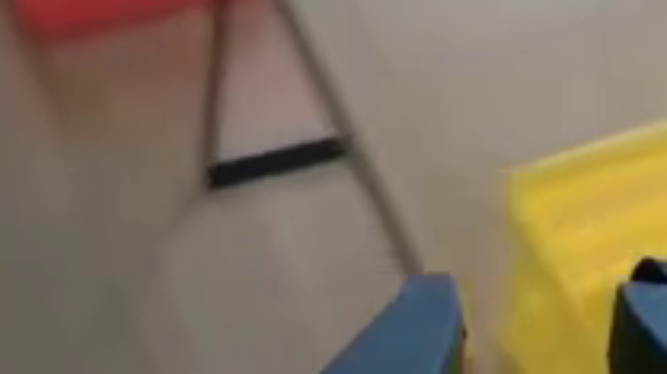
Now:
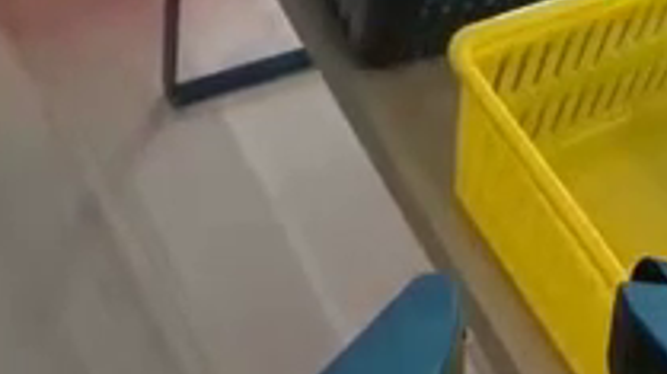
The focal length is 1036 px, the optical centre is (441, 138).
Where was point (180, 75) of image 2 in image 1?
[219, 154]
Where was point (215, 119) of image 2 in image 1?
[249, 205]
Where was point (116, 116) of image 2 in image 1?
[149, 196]
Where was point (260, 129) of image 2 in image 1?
[294, 219]
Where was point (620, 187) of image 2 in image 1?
out of view
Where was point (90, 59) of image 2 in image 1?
[127, 132]
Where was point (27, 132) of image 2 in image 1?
[55, 207]
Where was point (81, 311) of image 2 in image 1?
out of view
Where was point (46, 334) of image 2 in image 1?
out of view
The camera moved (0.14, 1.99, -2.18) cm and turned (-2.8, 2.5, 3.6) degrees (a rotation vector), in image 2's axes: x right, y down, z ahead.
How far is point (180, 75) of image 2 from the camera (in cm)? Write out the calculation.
Same point in image 1: (219, 154)
Lens distortion: small
Corrected for the turn = (219, 154) rotated by (2.8, -2.5, -3.6) degrees = (171, 119)
Disparity in y = 119 - 75 = 44 px
Pixels from centre = 119 - 138 = -19 px
Depth = (focal length * move down - pixels from centre * move ahead) / disparity = (1036 * 1.99 - (-19) * (-2.18)) / 44 = (2061.64 - 41.42) / 44 = 2020.22 / 44 = 45.9 cm
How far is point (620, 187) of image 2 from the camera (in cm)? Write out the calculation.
Same point in image 1: out of view, so can't triangulate
Estimated depth: about 30.2 cm
